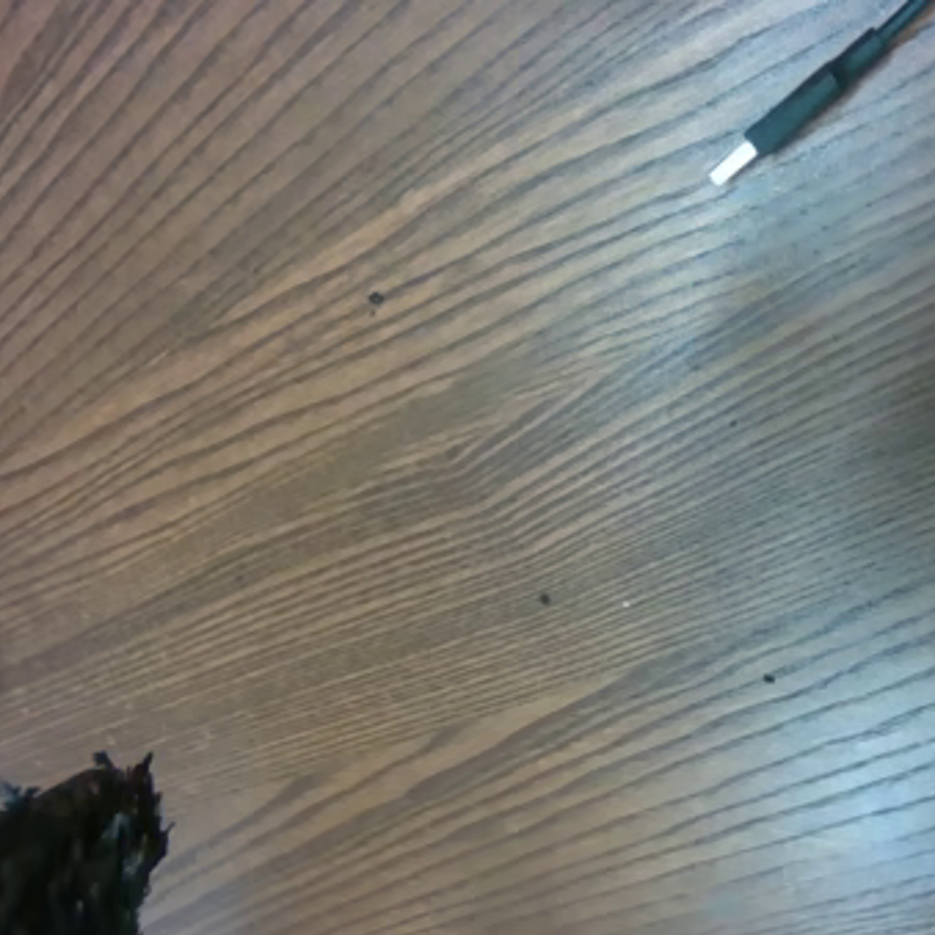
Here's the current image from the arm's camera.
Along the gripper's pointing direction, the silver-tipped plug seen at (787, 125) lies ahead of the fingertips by 171 mm.
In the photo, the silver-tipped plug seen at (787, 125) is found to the right of the gripper.
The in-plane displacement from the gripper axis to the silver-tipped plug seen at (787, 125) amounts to 46 mm to the right and 62 mm up.
